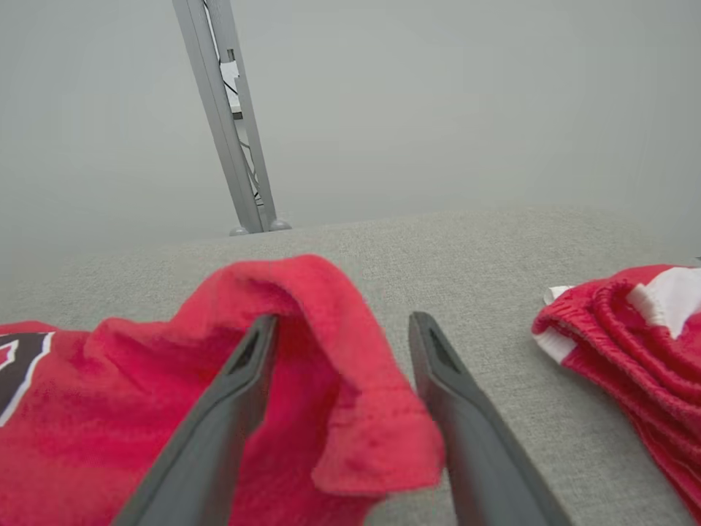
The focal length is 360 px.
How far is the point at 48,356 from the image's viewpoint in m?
0.13

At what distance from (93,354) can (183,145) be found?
0.51m

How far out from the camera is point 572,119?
59.8cm

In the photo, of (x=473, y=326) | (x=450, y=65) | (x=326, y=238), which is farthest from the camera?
(x=450, y=65)

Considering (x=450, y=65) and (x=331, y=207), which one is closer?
(x=450, y=65)

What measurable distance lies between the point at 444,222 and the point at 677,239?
68.1cm

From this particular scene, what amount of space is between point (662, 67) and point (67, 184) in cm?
94.9

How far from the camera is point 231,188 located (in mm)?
616

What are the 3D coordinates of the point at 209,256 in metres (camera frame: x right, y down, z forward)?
(-0.124, -0.005, 0.313)

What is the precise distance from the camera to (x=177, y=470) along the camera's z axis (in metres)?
0.06

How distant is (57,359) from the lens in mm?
132

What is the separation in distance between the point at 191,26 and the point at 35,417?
536 millimetres

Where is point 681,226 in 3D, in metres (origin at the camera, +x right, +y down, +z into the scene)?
(0.645, -0.071, 0.709)

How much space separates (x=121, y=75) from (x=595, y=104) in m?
0.71

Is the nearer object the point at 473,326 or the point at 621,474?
the point at 621,474

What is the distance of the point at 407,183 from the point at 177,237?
1.378ft

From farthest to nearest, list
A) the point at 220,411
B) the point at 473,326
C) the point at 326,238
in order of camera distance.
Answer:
the point at 326,238 → the point at 473,326 → the point at 220,411

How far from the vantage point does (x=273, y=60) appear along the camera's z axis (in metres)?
0.53

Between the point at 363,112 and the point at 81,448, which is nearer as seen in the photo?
the point at 81,448

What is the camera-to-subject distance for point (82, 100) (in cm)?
52.0

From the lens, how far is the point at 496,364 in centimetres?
18.5

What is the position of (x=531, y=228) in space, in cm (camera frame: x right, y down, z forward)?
(15.7, -3.0, 32.2)

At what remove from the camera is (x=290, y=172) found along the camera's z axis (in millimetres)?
615
